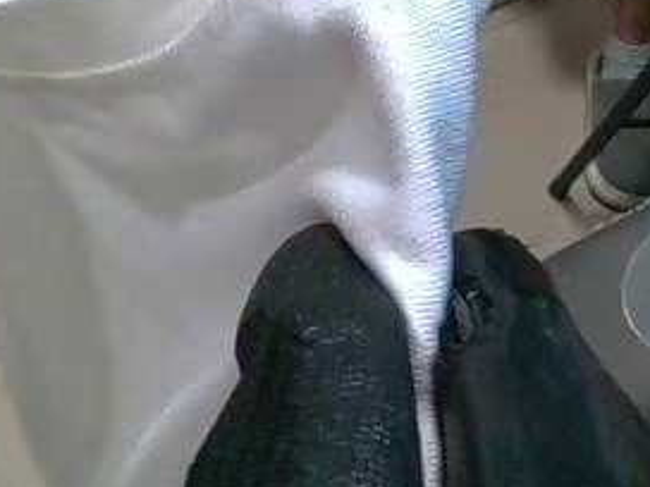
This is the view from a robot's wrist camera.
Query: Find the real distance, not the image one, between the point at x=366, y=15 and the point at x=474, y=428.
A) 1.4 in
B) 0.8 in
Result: A)
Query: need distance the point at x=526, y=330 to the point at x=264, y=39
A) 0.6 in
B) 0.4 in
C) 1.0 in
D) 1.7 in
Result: D)
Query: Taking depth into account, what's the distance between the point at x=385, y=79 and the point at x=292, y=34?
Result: 0.6 in
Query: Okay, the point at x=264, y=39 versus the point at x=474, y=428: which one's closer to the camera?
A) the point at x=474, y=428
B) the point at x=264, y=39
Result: A)
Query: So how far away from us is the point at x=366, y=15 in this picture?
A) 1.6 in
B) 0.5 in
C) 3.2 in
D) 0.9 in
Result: C)
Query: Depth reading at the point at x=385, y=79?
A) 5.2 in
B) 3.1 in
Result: B)
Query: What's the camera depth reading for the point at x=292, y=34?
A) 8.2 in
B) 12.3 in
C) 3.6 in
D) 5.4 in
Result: C)
